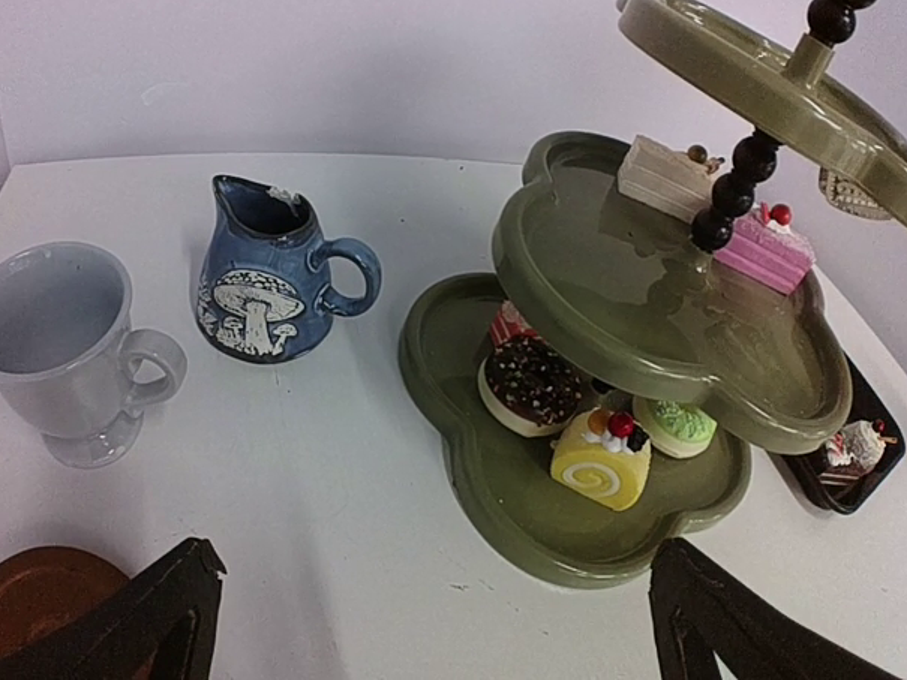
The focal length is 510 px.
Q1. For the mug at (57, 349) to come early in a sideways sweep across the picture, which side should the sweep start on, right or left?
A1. left

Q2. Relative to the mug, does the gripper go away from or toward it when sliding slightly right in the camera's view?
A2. away from

